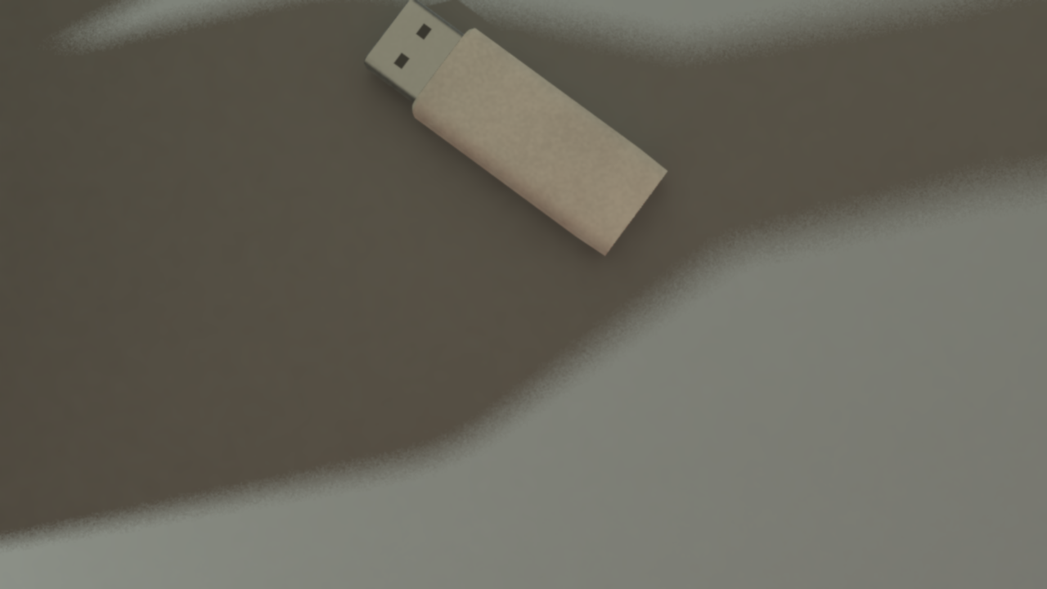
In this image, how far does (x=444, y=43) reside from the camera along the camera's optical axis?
23.2 cm

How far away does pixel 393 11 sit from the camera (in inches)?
9.46

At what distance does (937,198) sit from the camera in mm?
238

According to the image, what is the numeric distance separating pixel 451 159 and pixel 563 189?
22 mm

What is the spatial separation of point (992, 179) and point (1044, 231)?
0.50 inches

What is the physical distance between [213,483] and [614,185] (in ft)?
0.282

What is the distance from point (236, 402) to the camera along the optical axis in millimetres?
236

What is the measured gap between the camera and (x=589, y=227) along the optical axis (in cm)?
22.8

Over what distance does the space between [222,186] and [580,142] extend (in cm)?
6.3

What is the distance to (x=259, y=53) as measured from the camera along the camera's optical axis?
0.786ft

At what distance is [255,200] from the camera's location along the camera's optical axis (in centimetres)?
23.8

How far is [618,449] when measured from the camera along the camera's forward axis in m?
0.235

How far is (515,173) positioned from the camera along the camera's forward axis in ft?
0.751

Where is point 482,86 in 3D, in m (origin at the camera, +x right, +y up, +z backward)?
(-0.007, 0.035, -0.230)

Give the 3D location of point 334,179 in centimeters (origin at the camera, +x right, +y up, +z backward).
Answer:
(-3.3, 2.0, -23.8)

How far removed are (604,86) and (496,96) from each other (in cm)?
2.2

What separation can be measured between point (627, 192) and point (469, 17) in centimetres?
4.3

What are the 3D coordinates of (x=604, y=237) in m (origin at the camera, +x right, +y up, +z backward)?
(0.014, 0.010, -0.228)
